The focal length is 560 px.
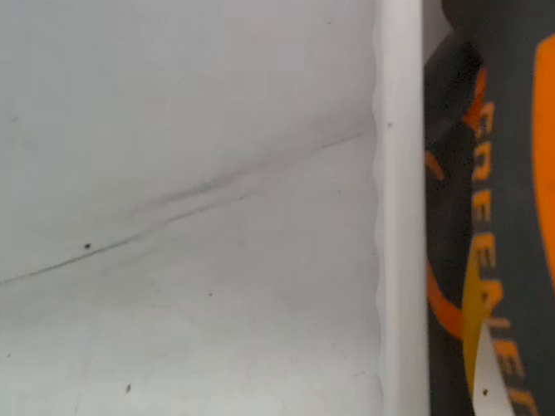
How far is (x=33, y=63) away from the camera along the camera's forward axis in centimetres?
14.1

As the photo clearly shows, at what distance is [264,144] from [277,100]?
1.1cm

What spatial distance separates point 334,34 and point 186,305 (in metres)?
0.074

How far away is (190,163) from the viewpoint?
144 mm

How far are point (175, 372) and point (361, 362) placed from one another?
0.152 ft

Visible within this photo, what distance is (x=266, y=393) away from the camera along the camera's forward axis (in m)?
0.145

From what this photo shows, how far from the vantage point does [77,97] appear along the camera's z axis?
0.142 m

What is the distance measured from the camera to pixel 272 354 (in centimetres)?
14.5

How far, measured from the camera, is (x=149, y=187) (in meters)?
0.143

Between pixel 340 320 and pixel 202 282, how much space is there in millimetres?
36

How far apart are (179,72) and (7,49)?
3.7cm

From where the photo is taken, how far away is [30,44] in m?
0.140

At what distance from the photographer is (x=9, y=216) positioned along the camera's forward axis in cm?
14.0

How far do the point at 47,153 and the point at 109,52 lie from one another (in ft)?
0.085

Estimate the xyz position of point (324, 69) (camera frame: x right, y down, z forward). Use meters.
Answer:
(0.014, -0.034, 0.146)

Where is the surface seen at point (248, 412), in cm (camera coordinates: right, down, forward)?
(-0.5, 4.8, 14.5)

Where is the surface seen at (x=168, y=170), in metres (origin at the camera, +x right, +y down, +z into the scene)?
(-0.025, -0.009, 0.143)

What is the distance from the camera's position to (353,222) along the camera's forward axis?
14.6cm
